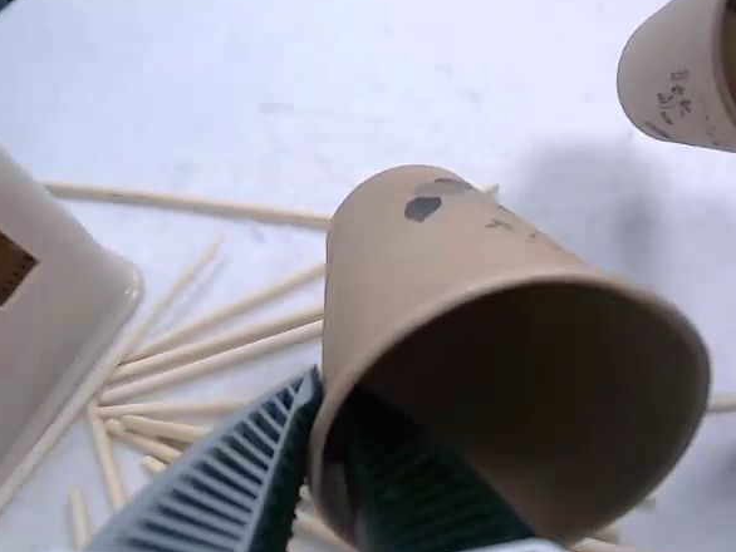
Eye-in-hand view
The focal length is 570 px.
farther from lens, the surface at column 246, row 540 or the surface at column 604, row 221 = the surface at column 604, row 221
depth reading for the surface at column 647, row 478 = 12.5 centimetres
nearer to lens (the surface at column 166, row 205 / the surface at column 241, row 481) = the surface at column 241, row 481
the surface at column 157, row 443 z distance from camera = 23.1 centimetres
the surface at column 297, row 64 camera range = 31.0 centimetres
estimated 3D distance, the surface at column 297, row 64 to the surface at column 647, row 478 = 26.3 centimetres
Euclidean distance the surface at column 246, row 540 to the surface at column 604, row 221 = 20.5 centimetres
